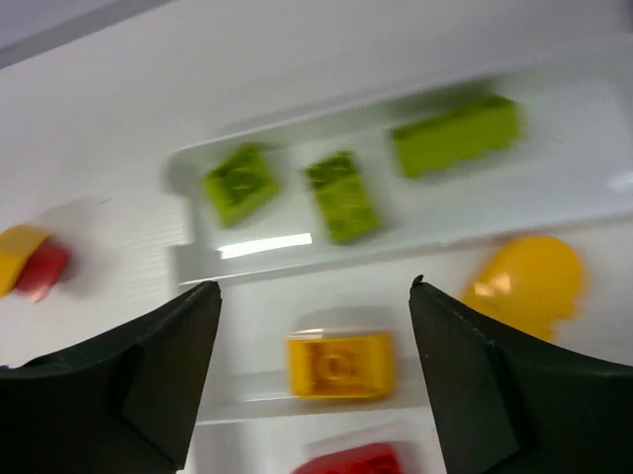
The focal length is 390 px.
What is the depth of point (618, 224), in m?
0.20
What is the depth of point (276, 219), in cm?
24.7
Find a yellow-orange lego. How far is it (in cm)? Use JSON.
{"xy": [352, 365], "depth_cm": 21.0}
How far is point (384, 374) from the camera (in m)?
0.21
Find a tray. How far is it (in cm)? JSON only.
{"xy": [566, 175], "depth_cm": 20.9}
